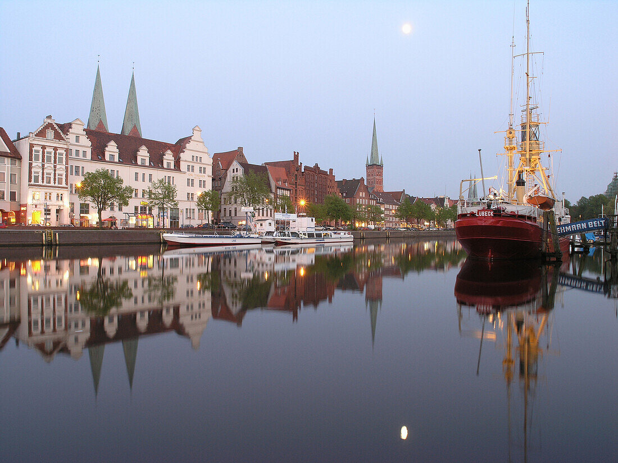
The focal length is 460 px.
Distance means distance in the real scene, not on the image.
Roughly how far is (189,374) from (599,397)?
604cm

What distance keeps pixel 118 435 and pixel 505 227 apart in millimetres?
29007

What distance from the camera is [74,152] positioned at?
65438 mm

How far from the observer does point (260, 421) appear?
215 inches

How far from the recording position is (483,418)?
5.67m

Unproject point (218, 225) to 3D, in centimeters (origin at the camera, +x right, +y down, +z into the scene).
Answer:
(-1558, -96, 7838)

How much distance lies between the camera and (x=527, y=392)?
6.58m

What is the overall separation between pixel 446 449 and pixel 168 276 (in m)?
17.8

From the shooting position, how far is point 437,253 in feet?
155

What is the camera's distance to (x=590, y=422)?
18.5 ft

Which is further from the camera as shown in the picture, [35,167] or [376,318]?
[35,167]

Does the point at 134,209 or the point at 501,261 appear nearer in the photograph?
the point at 501,261

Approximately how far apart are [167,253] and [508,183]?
34859 millimetres

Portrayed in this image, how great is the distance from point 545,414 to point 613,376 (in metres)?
2.56

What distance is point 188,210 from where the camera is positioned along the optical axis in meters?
79.2

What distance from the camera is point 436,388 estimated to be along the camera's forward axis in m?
6.71

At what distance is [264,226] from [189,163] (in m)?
19.7

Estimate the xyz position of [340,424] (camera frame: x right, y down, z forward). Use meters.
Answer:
(0.38, 2.31, 5.46)

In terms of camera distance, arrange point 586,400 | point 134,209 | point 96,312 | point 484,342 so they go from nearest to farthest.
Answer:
point 586,400 < point 484,342 < point 96,312 < point 134,209

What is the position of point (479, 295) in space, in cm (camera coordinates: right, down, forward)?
(601, 226, 1608)

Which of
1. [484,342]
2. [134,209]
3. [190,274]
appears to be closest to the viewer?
[484,342]

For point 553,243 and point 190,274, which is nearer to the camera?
point 190,274

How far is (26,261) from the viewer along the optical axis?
2930 centimetres
